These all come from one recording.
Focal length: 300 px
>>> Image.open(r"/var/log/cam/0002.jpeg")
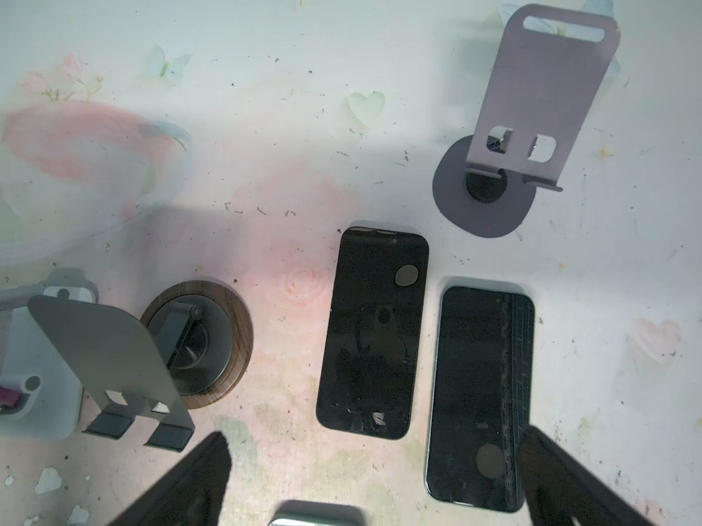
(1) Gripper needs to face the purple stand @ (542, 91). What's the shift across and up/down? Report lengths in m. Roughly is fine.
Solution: right 0.10, up 0.10
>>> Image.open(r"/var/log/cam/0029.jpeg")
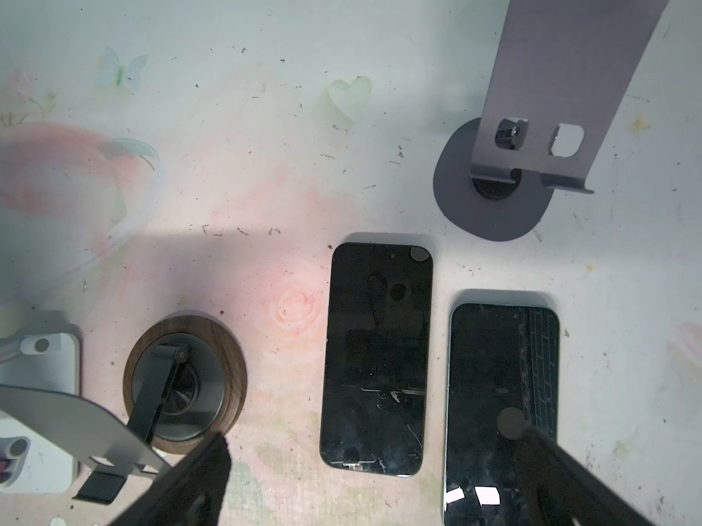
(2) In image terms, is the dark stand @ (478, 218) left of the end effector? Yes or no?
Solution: No
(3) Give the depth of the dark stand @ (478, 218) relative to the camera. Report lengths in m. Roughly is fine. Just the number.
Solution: 0.22
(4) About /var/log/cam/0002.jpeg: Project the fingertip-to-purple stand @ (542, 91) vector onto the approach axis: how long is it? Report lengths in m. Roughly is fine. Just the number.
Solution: 0.14
